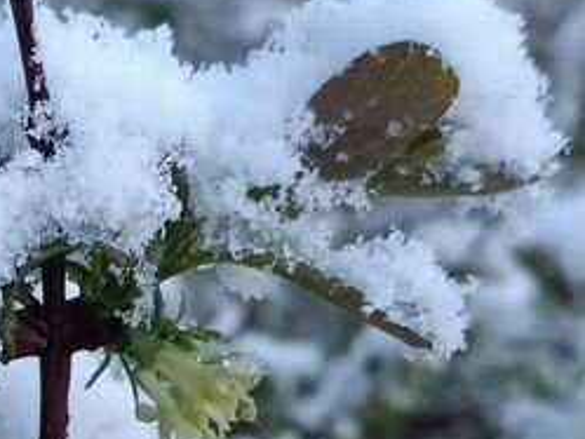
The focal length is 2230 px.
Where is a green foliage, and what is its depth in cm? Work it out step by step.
Position in the image: (379, 111)
Edge pixels: (311, 163), (442, 62)
Size in the image = sqrt((442 - 311)^2 + (163 - 62)^2) = 165 px
True size ≈ 1.9 cm
Depth = focal length * true size / size in the image = 2230 * 1.9 / 165 = 25.7 cm
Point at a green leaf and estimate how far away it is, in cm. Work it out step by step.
Position in the image: (344, 299)
Edge pixels: (240, 261), (431, 346)
Size in the image = sqrt((431 - 240)^2 + (346 - 261)^2) = 209 px
True size ≈ 2.5 cm
Depth = focal length * true size / size in the image = 2230 * 2.5 / 209 = 26.7 cm
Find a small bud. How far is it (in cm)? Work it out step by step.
Position in the image: (189, 386)
Edge pixels: (130, 341), (250, 421)
Size in the image = sqrt((250 - 130)^2 + (421 - 341)^2) = 144 px
True size ≈ 1.7 cm
Depth = focal length * true size / size in the image = 2230 * 1.7 / 144 = 26.3 cm
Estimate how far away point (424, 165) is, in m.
0.27
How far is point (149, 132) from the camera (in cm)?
25.8
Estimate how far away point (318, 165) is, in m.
0.26
